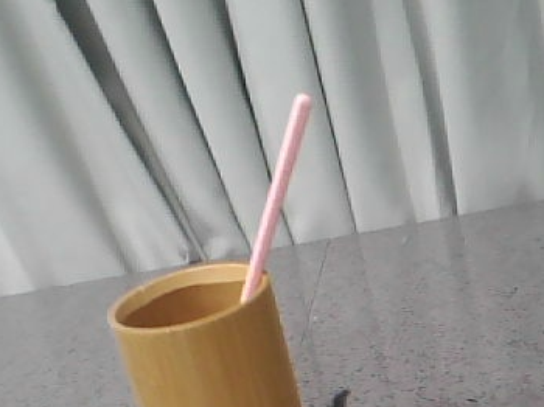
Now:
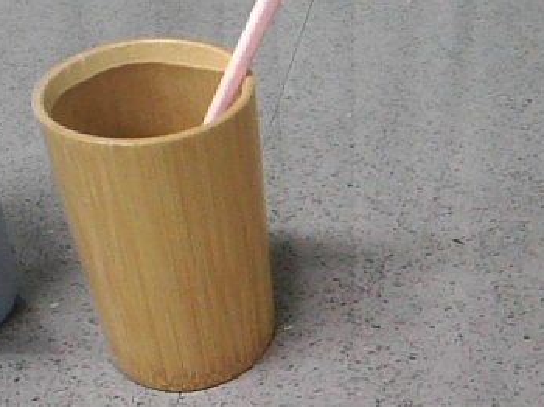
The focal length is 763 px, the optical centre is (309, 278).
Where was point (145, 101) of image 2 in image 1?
[191, 316]
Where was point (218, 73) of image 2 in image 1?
[242, 281]
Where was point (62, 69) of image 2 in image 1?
[128, 297]
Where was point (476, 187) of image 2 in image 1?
[481, 358]
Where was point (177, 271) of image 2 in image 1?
out of view
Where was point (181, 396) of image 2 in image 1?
out of view
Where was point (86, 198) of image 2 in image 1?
[152, 381]
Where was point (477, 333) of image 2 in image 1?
out of view
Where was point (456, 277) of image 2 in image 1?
out of view
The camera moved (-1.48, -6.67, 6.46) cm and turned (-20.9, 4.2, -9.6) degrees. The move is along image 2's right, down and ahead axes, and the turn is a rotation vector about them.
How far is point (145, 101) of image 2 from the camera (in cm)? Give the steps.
Match in image 1: (191, 316)
Lens distortion: small
With the camera's turn undone = (191, 316) rotated by (20.9, -4.2, 9.6) degrees = (144, 2)
Parallax in y = 2 − 101 = -99 px
Pixels from centre = 2 − 278 = -276 px
Depth = (focal length × move down − pixels from centre × move ahead) ÷ parallax = (763 × (-6.67) − (-276) × 6.46) ÷ (-99) = (-5089.21 − (-1782.96)) ÷ (-99) = -3306.25 ÷ (-99) = 33.4 cm
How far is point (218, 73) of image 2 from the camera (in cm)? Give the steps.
Match in image 1: (242, 281)
Lens distortion: small
With the camera's turn undone = (242, 281) rotated by (20.9, -4.2, 9.6) degrees = (203, -28)
Parallax in y = -28 − 73 = -101 px
Pixels from centre = -28 − 278 = -306 px
Depth = (focal length × move down − pixels from centre × move ahead) ÷ parallax = (763 × (-6.67) − (-306) × 6.46) ÷ (-101) = (-5089.21 − (-1976.76)) ÷ (-101) = -3112.45 ÷ (-101) = 30.8 cm
